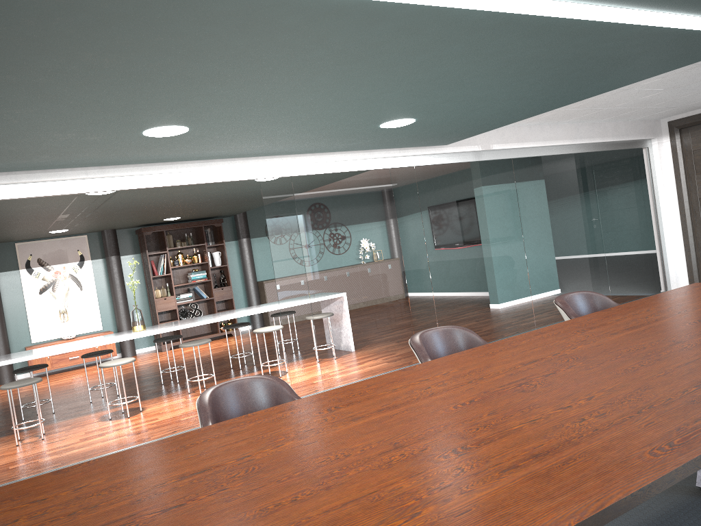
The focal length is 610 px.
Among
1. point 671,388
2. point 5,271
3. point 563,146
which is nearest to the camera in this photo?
point 671,388

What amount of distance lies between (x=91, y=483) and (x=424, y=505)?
1.01 m

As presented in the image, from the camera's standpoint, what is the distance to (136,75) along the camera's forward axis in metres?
2.34

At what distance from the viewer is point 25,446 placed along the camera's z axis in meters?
5.03

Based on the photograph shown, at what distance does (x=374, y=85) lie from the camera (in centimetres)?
304

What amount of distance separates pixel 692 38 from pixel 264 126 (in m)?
2.32

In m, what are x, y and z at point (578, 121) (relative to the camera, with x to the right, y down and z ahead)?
(2.46, -1.53, 6.56)

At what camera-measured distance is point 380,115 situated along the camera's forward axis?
12.5 feet

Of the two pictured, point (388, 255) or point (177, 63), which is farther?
point (388, 255)

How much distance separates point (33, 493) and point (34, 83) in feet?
4.76

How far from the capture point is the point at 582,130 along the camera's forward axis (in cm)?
671

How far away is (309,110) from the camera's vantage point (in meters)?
3.38

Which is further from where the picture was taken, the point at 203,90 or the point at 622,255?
the point at 622,255

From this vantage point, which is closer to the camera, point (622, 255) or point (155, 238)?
point (622, 255)

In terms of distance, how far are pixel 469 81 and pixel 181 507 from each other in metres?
2.60

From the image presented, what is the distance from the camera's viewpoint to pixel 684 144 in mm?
7313

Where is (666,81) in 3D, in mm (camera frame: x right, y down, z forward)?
(2612, -1497, 5018)

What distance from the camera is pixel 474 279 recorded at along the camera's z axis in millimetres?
5916

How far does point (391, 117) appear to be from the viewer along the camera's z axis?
393 centimetres

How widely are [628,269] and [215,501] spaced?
6744 mm

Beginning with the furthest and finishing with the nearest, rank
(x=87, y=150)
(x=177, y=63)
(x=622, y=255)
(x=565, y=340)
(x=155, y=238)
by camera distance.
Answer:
1. (x=155, y=238)
2. (x=622, y=255)
3. (x=87, y=150)
4. (x=565, y=340)
5. (x=177, y=63)

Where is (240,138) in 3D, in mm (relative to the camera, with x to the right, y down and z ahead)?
(-698, -794, 3858)

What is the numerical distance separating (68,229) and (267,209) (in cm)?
490
